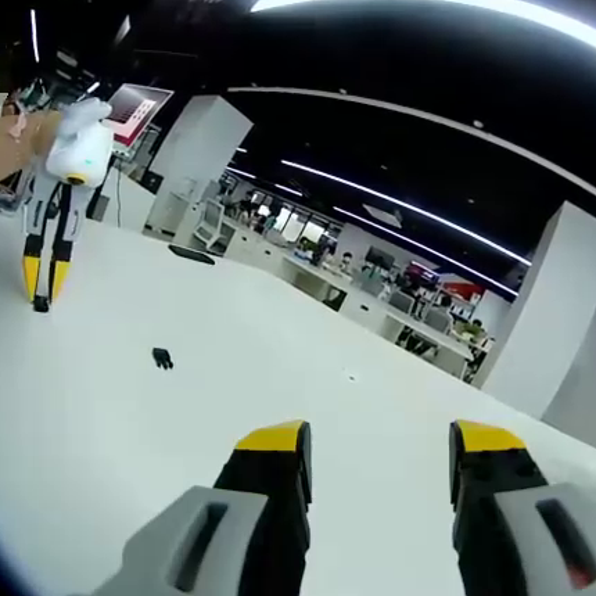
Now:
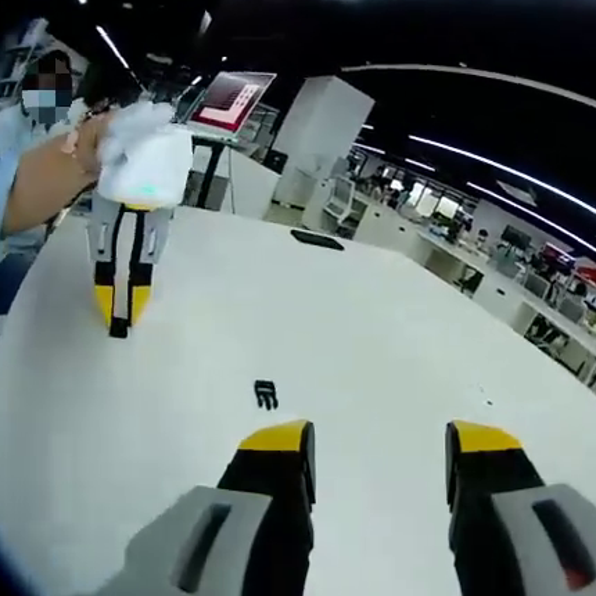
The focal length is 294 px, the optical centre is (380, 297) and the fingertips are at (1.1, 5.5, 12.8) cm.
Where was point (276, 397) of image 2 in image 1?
[170, 360]
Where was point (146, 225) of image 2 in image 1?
[71, 206]
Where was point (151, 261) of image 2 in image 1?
[72, 239]
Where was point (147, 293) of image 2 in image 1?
[65, 270]
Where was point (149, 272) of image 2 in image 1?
[69, 249]
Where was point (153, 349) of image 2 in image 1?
[65, 328]
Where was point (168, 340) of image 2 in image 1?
[77, 322]
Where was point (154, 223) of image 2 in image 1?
[77, 207]
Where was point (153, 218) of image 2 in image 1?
[78, 200]
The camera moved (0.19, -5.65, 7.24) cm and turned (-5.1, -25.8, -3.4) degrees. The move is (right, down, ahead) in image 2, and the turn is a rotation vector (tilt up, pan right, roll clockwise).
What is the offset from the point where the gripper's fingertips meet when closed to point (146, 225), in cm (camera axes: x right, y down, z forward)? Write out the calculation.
Match in image 1: (71, 206)
Lens distortion: too large to triangulate
Estimated depth ≈ 18.4 cm
Right of the camera ≈ -19.9 cm
Down from the camera ≈ -6.1 cm
From the fingertips = (right, down, depth) - fingertips = (-19.9, -6.1, 18.4) - (1.1, 5.5, 12.8) = (-21.0, -11.6, 5.6) cm
Would the fingertips close on that exact spot? no
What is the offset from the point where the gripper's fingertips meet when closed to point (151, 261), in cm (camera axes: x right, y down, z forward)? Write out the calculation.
Match in image 1: (72, 239)
Lens distortion: too large to triangulate
Estimated depth ≈ 20.1 cm
Right of the camera ≈ -20.4 cm
Down from the camera ≈ -3.2 cm
From the fingertips = (right, down, depth) - fingertips = (-20.4, -3.2, 20.1) - (1.1, 5.5, 12.8) = (-21.5, -8.7, 7.3) cm
Would the fingertips close on that exact spot? no
